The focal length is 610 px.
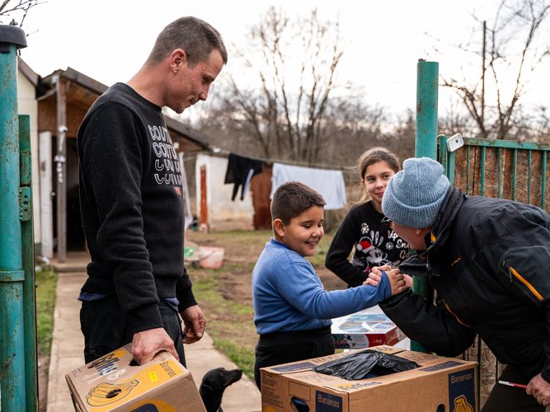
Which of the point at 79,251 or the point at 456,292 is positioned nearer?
the point at 456,292

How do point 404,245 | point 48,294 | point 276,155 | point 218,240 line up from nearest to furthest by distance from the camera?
point 404,245 < point 48,294 < point 218,240 < point 276,155

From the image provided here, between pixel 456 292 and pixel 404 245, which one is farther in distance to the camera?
pixel 404 245

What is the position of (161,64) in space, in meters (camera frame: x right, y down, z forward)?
(-0.43, -0.53, 2.32)

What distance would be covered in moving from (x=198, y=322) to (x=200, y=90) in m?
1.03

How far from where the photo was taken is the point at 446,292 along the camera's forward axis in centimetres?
229

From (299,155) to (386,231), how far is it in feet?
83.6

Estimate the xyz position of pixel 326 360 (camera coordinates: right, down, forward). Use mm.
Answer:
(210, 623, 2468)

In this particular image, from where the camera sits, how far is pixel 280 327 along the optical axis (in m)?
2.78

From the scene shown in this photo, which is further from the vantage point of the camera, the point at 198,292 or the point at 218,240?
the point at 218,240

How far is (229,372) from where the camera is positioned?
320 cm

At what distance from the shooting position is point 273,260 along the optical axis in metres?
2.75

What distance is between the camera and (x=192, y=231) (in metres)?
23.7

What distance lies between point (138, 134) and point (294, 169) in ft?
52.0

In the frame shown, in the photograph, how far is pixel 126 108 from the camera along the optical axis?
216 centimetres

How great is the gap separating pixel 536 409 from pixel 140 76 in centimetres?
205

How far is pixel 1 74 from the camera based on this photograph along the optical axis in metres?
2.26

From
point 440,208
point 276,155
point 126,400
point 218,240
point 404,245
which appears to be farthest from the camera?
point 276,155

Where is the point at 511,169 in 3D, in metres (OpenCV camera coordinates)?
(1.21, -0.19, 3.09)

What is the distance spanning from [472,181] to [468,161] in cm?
11

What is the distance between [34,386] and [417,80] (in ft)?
6.71

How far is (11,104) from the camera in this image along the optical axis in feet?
7.50

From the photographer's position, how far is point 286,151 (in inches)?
1142
